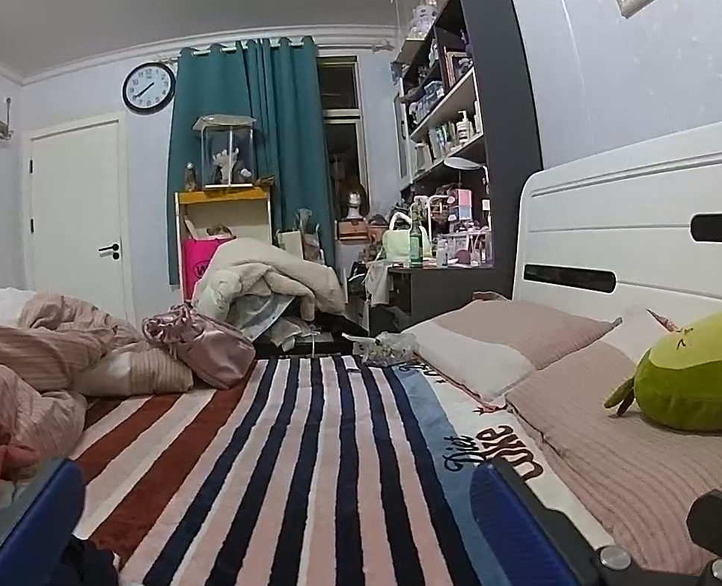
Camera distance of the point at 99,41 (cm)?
267.8 centimeters.

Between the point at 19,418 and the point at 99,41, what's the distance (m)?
3.304 meters

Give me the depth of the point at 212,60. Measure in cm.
Roughly 297.2 centimeters.

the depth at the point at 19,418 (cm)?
56.3 centimeters, roughly.

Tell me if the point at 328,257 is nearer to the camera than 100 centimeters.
nope

